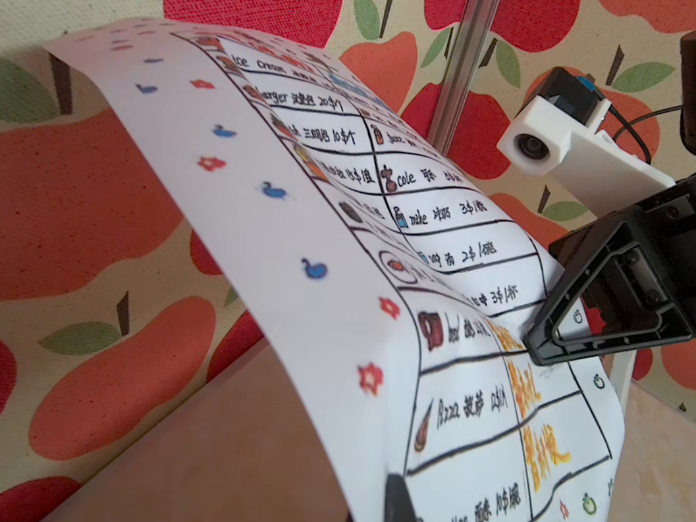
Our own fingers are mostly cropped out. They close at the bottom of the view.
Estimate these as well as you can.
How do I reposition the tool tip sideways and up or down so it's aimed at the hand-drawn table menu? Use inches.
0.1 inches right, then 1.1 inches up.
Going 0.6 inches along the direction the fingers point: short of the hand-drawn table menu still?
Yes.
